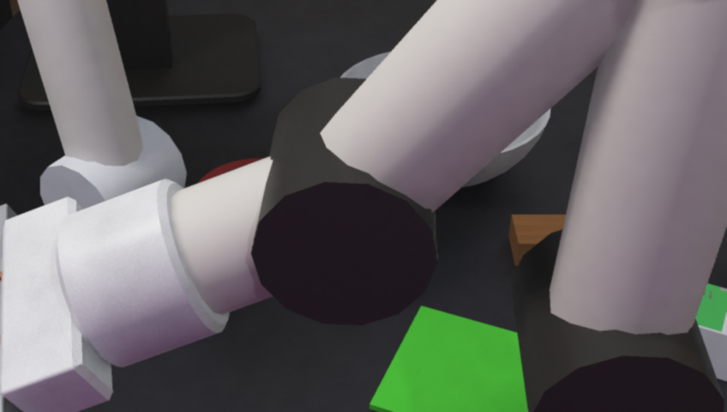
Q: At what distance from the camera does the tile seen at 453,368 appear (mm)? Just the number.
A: 641
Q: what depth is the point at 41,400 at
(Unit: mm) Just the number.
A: 411
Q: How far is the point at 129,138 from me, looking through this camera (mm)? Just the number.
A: 593
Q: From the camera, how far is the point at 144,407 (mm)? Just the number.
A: 614
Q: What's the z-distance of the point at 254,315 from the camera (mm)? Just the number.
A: 683
